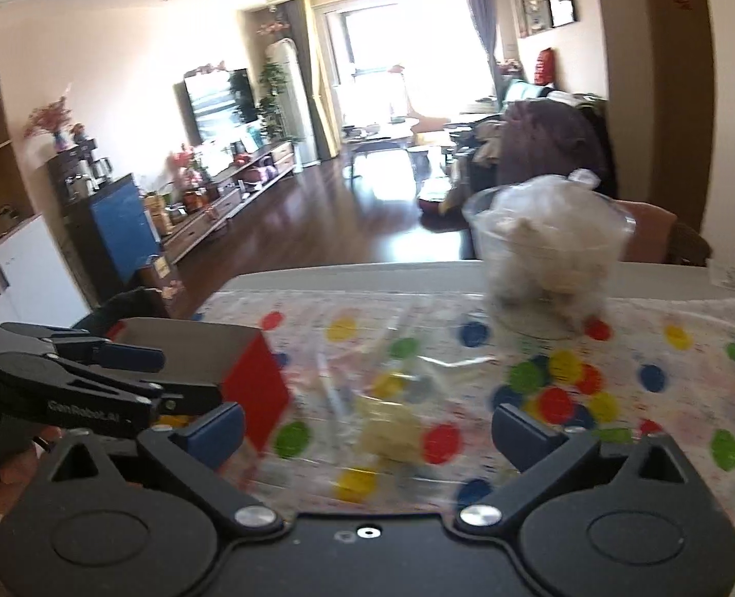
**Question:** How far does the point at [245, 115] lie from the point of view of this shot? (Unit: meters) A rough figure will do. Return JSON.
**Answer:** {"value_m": 3.7}

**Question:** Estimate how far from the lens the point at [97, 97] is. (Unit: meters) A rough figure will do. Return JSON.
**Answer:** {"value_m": 1.9}

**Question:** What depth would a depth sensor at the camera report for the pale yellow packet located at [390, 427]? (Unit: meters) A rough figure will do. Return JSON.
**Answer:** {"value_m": 0.3}

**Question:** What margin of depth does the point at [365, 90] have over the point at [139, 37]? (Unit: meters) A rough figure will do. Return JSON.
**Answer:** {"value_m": 1.9}

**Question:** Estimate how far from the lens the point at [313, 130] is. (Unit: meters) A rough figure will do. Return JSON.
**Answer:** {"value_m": 4.5}

